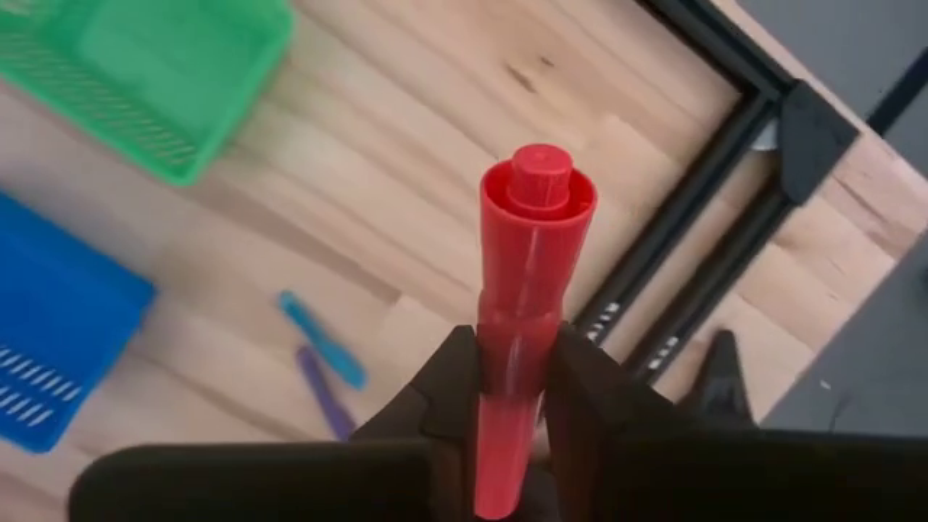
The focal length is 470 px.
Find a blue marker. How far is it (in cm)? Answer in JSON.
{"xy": [334, 353], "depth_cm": 34.1}
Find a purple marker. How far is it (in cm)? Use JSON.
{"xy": [340, 419], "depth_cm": 35.2}
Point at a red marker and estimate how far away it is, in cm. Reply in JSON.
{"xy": [537, 193], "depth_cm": 7.3}
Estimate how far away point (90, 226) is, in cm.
30.9
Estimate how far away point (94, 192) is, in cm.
30.5
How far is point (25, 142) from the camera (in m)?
0.295
